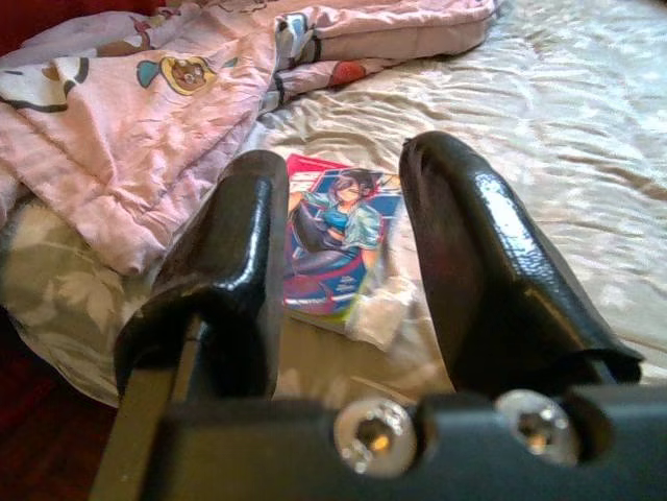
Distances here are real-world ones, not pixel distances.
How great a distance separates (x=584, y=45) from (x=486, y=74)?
0.238 meters

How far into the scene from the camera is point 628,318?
1.195 feet

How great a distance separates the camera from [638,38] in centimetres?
76.8

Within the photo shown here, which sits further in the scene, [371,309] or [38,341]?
[38,341]

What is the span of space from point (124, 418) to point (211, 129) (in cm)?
43.7

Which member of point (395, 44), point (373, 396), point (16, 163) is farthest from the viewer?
point (395, 44)

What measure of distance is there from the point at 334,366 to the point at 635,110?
592 mm

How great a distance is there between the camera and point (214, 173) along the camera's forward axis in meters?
0.461

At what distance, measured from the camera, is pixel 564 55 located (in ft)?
2.371

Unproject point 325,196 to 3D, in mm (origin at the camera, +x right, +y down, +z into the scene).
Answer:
(-4, -54, 451)

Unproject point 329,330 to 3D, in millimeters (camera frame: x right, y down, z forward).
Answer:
(1, 70, 353)

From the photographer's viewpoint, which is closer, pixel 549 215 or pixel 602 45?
pixel 549 215

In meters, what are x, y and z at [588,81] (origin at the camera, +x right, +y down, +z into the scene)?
(0.414, -0.263, 0.661)

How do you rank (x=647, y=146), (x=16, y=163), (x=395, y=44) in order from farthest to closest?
(x=395, y=44), (x=647, y=146), (x=16, y=163)

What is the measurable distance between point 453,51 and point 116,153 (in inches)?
21.88

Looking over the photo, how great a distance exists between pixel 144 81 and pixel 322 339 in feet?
1.344

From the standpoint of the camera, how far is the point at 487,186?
72 millimetres

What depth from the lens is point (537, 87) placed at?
648 mm

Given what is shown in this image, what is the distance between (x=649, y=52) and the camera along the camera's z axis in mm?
730

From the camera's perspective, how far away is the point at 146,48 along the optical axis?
64.8 centimetres

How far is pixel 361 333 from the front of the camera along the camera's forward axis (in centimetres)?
34.8

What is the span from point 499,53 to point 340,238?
539 mm

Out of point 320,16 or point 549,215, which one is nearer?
point 549,215
